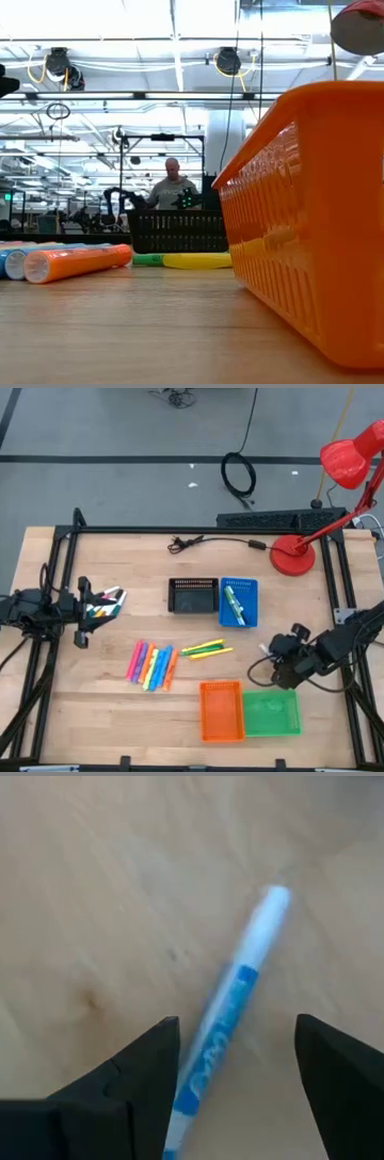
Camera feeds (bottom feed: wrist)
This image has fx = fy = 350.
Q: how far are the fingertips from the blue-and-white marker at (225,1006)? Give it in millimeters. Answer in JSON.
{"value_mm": 9}

